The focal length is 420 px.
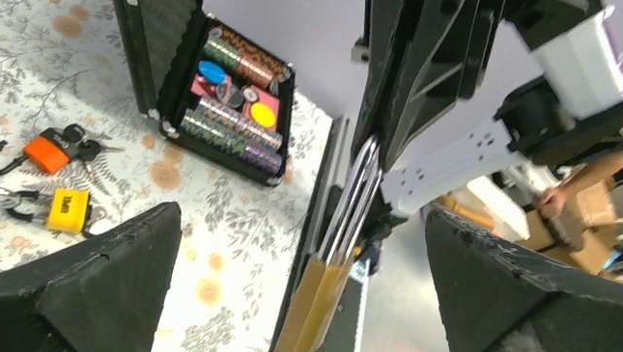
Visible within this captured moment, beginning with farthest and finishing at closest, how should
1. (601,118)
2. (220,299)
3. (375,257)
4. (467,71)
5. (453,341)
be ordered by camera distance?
(375,257), (220,299), (601,118), (467,71), (453,341)

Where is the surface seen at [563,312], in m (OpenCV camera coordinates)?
(0.042, 0.023, 0.070)

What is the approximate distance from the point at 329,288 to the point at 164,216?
8.6cm

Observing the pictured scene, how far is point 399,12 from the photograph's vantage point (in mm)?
191

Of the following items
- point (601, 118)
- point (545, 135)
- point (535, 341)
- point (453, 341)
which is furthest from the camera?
point (545, 135)

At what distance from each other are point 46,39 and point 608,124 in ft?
2.33

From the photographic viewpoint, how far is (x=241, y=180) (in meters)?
0.67

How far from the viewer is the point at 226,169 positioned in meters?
0.66

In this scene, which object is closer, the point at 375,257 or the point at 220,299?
the point at 220,299

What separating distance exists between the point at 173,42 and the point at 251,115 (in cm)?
17.4

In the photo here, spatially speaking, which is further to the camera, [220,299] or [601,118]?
[220,299]

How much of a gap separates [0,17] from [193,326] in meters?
0.48

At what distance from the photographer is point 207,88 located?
691mm

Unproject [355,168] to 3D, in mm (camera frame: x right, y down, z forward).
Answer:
(20, -4, 191)

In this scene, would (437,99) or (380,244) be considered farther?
(380,244)

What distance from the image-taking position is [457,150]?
576 millimetres

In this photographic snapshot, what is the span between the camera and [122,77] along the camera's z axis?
61.3 centimetres

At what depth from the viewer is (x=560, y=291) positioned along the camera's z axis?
7.4cm

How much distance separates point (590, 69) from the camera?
384mm

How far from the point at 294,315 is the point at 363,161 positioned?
0.07 meters

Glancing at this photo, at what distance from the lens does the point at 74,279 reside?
0.270ft

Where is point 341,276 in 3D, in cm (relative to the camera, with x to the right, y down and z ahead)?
(1.4, 4.6, 19.4)

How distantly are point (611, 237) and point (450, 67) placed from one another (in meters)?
3.47
